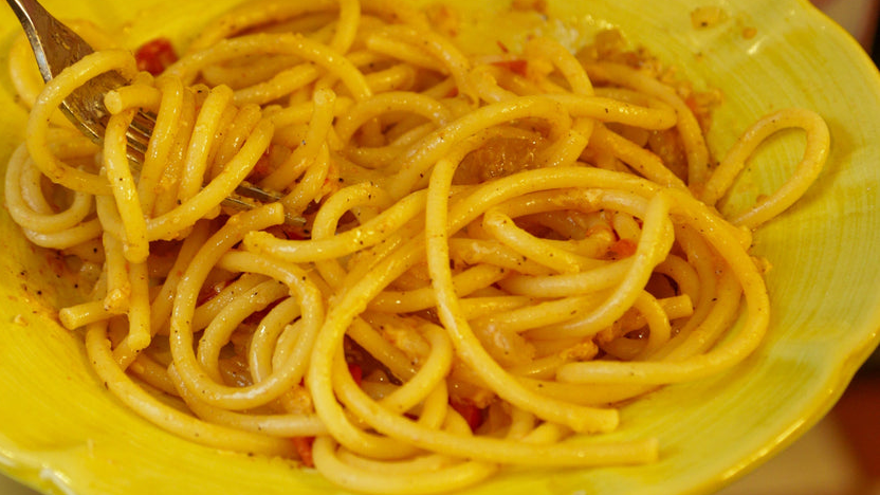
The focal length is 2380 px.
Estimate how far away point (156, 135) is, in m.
0.550
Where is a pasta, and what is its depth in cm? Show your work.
Position in the image: (398, 235)
Endpoints: (6, 200), (761, 270)
Apparent span = √((761 − 6)² + (270 − 200)²) = 758 px
Real span ≈ 17.3 cm
Depth = focal length × real span ÷ apparent span = 2380 × 17.3 ÷ 758 = 54.3 cm
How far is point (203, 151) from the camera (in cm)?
55.0
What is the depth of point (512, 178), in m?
0.551
